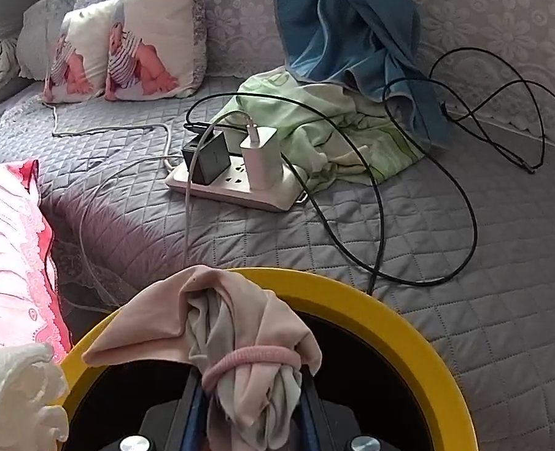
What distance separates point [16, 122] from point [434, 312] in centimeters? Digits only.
148.5
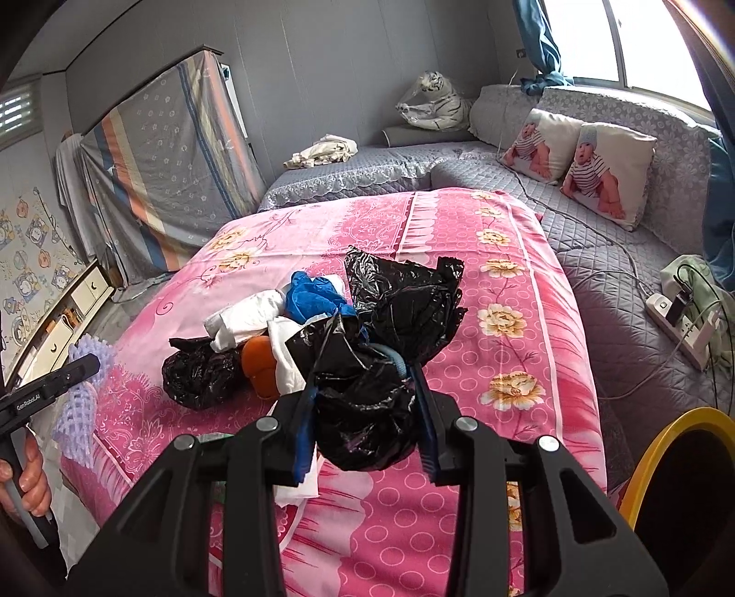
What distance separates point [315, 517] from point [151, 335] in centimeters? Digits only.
41.4
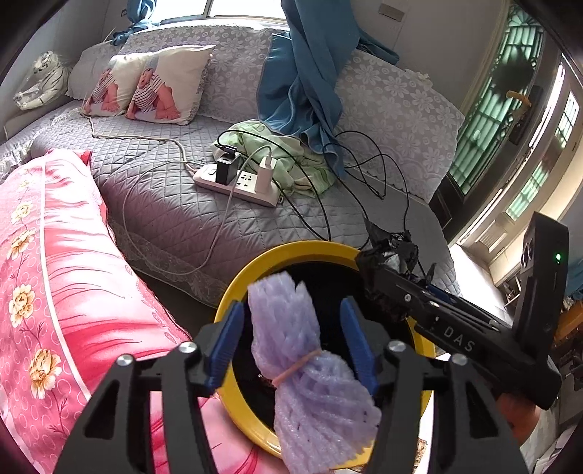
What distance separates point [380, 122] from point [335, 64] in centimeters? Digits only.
27.5
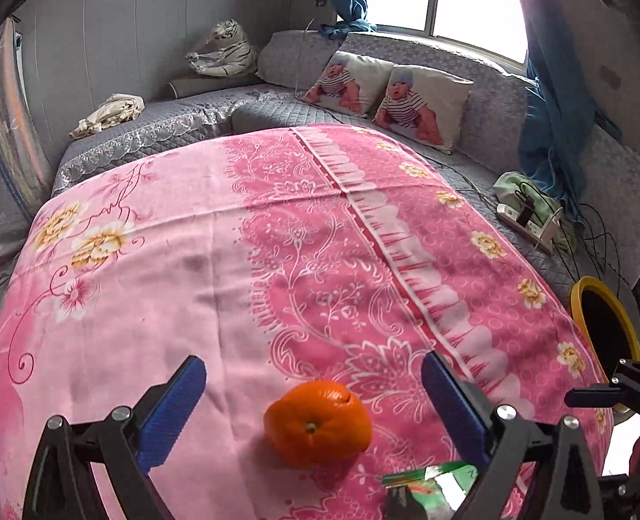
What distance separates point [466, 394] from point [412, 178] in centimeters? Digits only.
34.6
